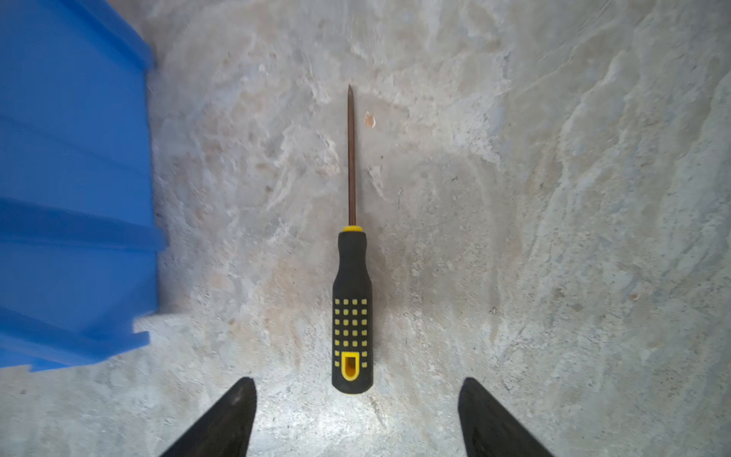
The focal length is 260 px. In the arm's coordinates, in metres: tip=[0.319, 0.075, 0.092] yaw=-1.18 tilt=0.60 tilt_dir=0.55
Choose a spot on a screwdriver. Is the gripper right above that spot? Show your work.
Screwdriver: pixel (352, 309)
Going straight down, the gripper lands at: (368, 343)
Gap right in the picture: about -0.010 m
Gap up in the picture: about 0.018 m
Picture right, in the arm's axes = (cos(yaw), sin(yaw)) = (cos(-1.18), sin(-1.18)) = (0.381, -0.925)
Picture up, in the arm's axes = (-sin(yaw), cos(yaw)) = (0.925, 0.381)
Move = gap right * picture right + gap up * picture up = -0.010 * (0.381, -0.925) + 0.018 * (0.925, 0.381) = (0.013, 0.016) m
Target = tip + move = (0.319, 0.075) + (0.013, 0.016) = (0.332, 0.091) m
Length of the move = sqrt(0.013^2 + 0.016^2) = 0.021 m
Lined up (within 0.02 m)? 0.021 >= 0.02, so no
